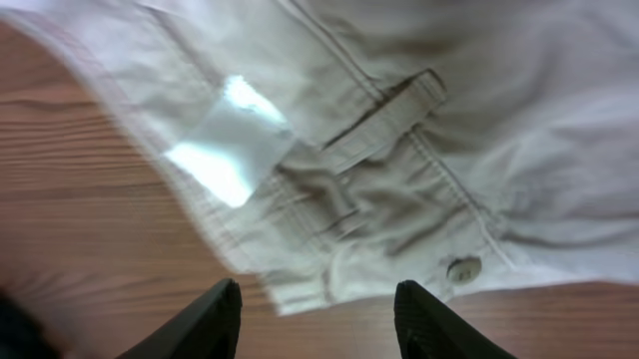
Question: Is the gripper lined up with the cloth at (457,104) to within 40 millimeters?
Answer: no

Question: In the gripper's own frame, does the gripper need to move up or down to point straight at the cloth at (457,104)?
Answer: up

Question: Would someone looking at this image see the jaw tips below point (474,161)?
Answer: yes

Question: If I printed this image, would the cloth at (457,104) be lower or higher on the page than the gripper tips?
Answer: higher

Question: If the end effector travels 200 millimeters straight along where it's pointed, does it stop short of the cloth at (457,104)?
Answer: no

